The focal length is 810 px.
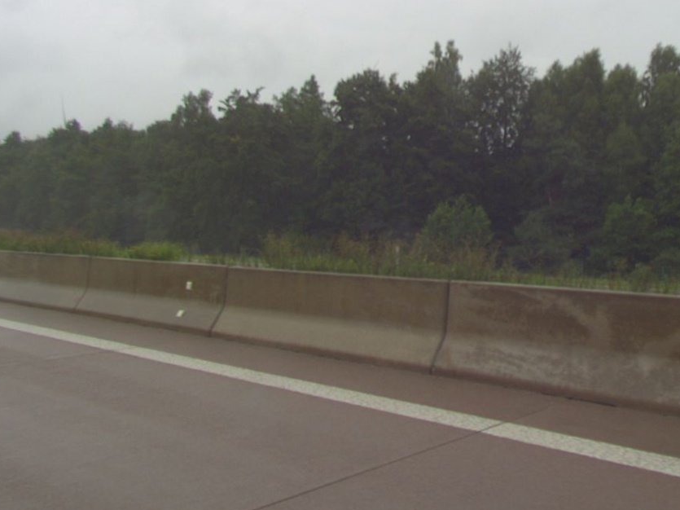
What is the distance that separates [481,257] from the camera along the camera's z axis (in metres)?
7.39

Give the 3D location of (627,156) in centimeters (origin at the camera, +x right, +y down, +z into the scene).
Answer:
(2488, -822, 6740)

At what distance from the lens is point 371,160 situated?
247ft

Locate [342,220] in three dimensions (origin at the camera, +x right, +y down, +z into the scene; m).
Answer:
(0.41, -3.15, 76.40)

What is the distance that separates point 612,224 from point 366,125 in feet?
80.8

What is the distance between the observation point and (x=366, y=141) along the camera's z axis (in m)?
74.8

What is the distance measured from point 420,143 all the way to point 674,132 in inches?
910

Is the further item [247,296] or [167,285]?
[167,285]

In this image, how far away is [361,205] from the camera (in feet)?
242

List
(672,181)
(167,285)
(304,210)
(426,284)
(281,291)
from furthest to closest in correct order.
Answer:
(304,210) > (672,181) > (167,285) > (281,291) > (426,284)

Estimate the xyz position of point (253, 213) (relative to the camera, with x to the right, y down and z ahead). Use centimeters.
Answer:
(-784, -383, 7790)

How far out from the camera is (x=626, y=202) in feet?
219

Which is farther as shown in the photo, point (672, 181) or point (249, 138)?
point (249, 138)

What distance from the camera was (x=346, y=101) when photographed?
2978 inches

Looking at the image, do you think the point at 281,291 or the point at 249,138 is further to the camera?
the point at 249,138

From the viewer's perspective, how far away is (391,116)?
74.7 meters

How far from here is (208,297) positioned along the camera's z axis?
33.2ft

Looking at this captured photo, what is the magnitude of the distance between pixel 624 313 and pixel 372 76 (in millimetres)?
72876

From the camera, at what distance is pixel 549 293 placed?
255 inches

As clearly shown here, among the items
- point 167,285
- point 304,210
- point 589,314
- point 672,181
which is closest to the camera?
point 589,314

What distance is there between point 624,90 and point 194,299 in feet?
228

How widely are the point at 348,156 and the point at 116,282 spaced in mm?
65359

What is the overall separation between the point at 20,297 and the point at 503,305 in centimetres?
967
